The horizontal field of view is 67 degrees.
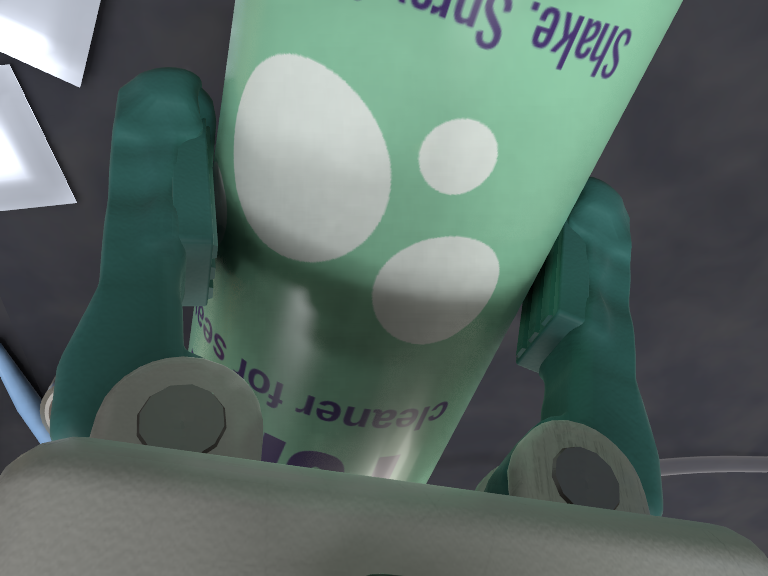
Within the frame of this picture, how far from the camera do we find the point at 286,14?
0.07 m

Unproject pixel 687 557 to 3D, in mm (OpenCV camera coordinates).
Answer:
(28, 25, 54)

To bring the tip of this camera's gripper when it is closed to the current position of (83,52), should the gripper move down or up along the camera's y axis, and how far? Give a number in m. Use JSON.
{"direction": "up", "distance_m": 0.062}

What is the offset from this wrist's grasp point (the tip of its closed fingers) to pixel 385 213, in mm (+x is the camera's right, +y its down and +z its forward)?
(0, 14, -41)

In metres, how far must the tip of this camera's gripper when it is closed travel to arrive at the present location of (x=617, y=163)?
0.17

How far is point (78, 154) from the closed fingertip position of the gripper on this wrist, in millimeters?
182

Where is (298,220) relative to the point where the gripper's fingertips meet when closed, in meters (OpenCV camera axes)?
(-0.013, 0.015, -0.036)

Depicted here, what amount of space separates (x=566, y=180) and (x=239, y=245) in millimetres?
52

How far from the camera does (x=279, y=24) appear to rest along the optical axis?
0.07 metres

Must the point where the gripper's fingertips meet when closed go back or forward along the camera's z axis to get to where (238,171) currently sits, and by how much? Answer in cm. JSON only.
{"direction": "back", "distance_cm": 3.1}

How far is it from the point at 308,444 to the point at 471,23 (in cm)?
7.6

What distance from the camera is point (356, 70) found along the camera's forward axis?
0.234 ft

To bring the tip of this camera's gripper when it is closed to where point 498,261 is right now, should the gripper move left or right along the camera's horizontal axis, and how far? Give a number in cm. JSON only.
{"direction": "right", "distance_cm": 1.7}

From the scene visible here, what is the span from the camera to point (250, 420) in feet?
0.22

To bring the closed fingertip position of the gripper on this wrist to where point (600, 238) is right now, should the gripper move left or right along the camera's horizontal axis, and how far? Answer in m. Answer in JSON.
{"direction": "right", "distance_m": 0.041}

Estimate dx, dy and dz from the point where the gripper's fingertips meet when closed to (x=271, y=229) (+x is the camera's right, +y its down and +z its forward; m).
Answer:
(-0.017, 0.016, -0.033)

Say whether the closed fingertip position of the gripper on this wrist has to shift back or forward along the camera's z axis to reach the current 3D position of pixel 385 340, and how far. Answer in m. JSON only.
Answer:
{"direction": "back", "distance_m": 0.028}

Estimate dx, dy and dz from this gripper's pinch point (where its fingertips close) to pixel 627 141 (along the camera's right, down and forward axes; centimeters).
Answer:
(10.4, -3.8, 12.9)

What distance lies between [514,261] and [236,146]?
0.05 meters

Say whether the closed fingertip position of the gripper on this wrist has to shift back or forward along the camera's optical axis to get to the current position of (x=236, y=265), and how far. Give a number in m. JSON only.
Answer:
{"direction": "back", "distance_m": 0.024}
